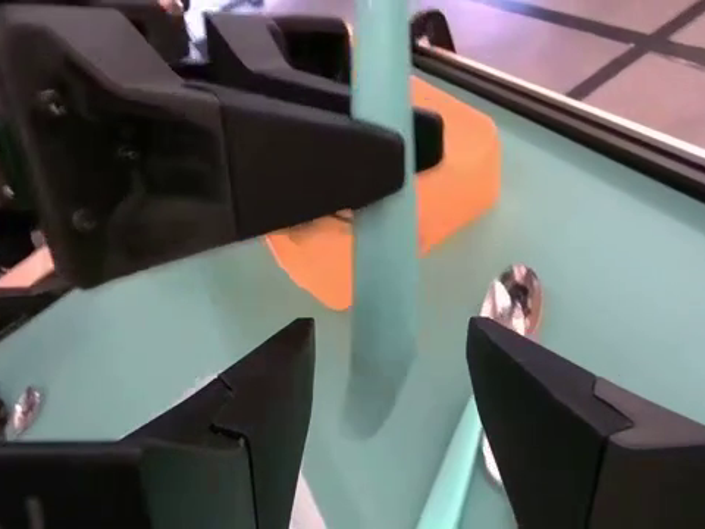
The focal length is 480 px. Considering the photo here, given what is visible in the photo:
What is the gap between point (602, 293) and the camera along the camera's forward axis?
29.9 cm

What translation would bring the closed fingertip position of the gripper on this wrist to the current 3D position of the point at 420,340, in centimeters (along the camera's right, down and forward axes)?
(3.7, 3.5, 23.0)

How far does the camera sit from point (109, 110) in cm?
9.5

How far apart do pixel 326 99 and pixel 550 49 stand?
205.3 centimetres

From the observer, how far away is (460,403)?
299 mm

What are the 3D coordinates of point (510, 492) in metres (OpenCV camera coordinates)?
(0.029, 0.042, 0.086)

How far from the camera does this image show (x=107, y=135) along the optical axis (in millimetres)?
100

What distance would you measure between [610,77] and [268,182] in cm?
184.5

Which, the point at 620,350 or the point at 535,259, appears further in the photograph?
the point at 535,259

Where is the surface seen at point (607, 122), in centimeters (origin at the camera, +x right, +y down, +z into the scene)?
(19.6, -10.9, 36.3)

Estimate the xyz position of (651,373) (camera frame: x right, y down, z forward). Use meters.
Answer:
(0.164, 0.060, 0.258)

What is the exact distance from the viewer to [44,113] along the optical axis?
0.092 m

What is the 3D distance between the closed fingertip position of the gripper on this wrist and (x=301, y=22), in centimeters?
12.2

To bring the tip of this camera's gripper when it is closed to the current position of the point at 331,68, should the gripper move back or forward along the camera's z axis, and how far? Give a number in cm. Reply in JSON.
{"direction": "forward", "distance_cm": 7.7}

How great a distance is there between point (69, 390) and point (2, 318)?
0.543 ft

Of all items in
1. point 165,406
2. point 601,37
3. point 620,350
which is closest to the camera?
point 620,350

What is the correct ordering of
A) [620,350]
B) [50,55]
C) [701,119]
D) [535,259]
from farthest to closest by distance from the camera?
[701,119]
[535,259]
[620,350]
[50,55]

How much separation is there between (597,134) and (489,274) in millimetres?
138

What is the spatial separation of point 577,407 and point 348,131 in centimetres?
5.8

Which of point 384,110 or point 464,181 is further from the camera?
point 464,181

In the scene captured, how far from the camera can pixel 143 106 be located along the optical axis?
0.090 meters

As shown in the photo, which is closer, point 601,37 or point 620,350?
point 620,350

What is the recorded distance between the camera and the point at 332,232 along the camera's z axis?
42.2 cm

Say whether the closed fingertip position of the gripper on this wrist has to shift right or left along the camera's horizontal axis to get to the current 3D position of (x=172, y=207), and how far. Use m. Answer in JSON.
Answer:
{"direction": "left", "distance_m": 0.049}

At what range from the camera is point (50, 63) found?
9.0 cm

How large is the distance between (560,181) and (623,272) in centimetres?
9.7

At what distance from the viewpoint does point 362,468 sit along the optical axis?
0.300 meters
